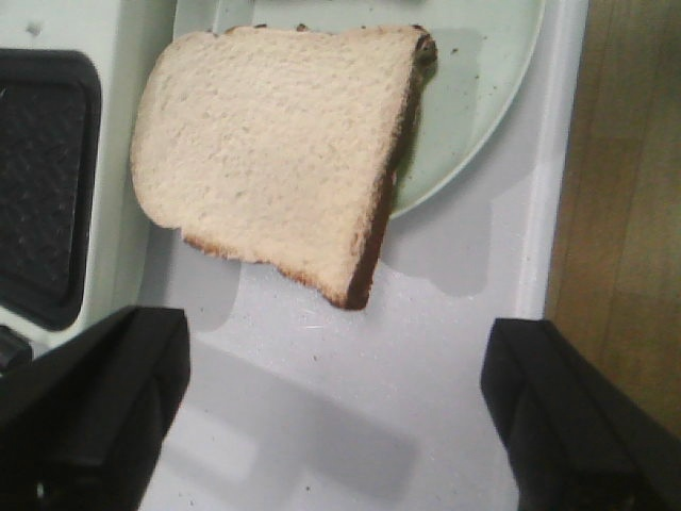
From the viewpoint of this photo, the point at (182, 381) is 11 cm away.
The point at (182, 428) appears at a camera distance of 30 cm.
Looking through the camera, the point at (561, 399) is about 8 cm away.
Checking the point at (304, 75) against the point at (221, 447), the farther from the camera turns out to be the point at (221, 447).
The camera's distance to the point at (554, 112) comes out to 20 cm.
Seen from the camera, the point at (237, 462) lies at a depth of 28 cm.
